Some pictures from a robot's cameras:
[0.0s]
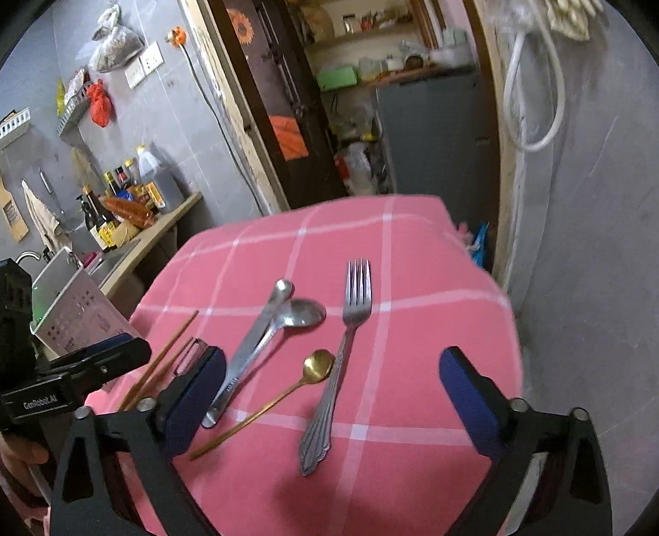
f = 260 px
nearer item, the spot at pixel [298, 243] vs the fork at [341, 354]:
the fork at [341, 354]
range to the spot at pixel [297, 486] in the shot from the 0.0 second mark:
0.11 m
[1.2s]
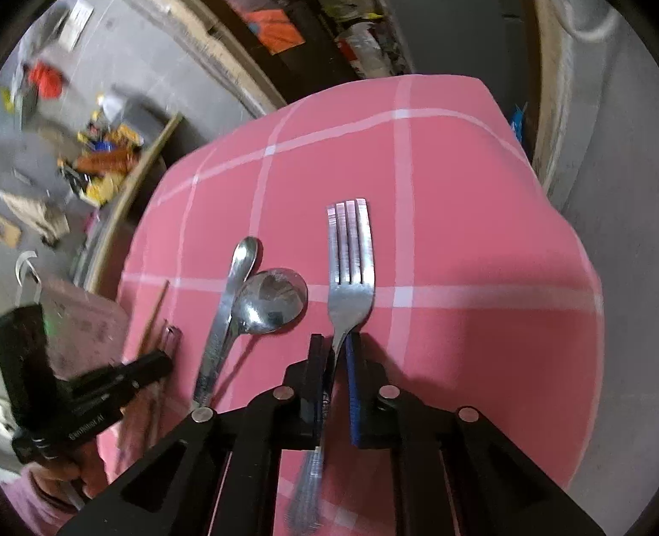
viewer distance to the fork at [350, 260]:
0.12 m
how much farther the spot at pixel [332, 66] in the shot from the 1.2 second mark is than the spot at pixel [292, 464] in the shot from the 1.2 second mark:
0.92 m
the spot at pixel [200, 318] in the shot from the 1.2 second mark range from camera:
0.17 m
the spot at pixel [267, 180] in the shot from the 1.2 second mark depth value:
0.17 m
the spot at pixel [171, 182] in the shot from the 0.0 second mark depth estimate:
0.69 m
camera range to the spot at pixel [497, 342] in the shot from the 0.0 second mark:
0.15 m
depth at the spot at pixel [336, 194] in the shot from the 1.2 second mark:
0.14 m
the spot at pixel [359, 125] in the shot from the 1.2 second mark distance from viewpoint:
0.14 m
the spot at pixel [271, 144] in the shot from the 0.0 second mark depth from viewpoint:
0.73 m
